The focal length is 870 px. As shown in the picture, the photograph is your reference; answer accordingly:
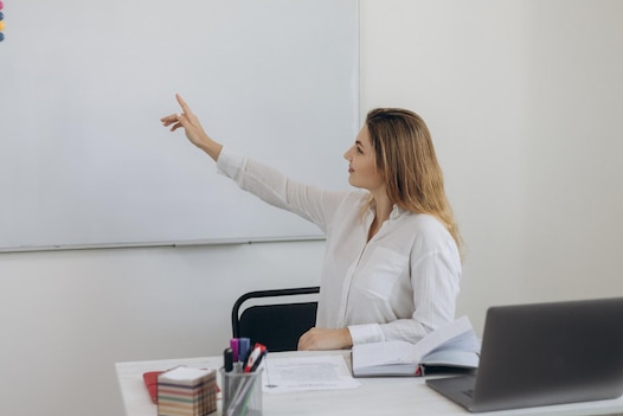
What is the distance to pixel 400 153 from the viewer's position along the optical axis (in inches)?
98.3

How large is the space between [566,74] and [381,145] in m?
1.44

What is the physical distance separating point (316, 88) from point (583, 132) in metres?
1.16

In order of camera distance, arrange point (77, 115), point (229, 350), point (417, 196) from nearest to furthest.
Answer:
1. point (229, 350)
2. point (417, 196)
3. point (77, 115)

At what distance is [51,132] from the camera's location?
10.4 feet

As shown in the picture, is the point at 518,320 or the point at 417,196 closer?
the point at 518,320

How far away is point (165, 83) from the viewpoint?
10.6 ft

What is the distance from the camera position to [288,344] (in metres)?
3.02

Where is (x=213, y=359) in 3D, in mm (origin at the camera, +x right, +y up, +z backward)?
(-248, -384, -2213)

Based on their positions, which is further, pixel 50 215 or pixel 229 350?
pixel 50 215

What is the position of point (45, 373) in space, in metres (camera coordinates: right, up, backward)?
(-0.99, -0.62, -3.26)

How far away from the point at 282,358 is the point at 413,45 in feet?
5.52

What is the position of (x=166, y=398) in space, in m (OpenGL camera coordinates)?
(-0.30, -0.39, -1.79)

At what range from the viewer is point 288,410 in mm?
1833

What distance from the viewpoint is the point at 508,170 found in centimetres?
359

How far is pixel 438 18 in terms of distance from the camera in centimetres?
347

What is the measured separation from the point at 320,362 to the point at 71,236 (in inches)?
55.3

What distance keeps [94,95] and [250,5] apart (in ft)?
2.22

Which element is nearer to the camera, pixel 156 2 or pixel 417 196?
pixel 417 196

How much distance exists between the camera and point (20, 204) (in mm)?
3164

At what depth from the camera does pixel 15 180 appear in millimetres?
3151

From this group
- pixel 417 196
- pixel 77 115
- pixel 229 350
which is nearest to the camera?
pixel 229 350

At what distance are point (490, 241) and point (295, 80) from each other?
1.05 m
